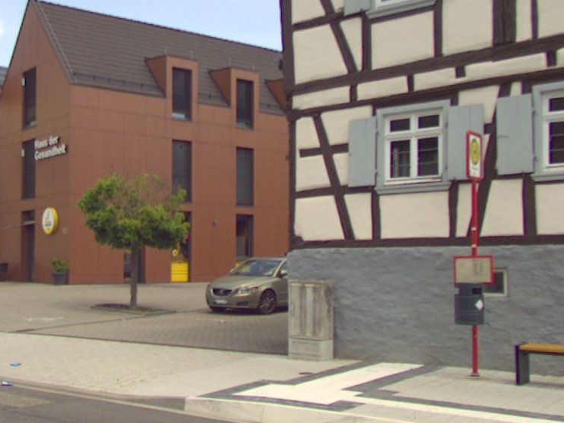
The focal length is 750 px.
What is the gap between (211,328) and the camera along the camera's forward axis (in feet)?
57.9

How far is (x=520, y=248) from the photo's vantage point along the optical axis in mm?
10546

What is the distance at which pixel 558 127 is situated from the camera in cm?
1057

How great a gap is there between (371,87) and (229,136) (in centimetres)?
2200

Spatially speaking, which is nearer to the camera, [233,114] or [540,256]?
[540,256]

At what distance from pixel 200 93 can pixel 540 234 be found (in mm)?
24874

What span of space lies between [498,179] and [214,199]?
22387 mm

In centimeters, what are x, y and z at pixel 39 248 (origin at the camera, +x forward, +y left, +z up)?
(2903, 964, -143)

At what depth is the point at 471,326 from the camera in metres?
9.89

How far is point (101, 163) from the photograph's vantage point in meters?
28.5

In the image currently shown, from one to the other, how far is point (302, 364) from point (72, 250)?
58.4ft

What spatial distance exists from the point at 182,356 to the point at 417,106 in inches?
214

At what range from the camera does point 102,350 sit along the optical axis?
13.5 meters

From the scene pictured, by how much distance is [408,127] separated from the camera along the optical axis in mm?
11561

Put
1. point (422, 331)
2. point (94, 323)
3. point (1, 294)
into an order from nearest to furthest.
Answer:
point (422, 331) → point (94, 323) → point (1, 294)

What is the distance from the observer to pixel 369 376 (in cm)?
1068

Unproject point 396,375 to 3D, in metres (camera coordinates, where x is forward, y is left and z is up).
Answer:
(10.66, -1.47, -2.15)

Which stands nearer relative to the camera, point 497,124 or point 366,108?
point 497,124

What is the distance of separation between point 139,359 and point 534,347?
231 inches

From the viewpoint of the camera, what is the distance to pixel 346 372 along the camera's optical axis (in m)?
11.0

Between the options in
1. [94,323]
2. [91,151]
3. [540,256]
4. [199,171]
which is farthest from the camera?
[199,171]

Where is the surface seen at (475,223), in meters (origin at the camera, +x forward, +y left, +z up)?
(10.27, -2.35, -0.16)
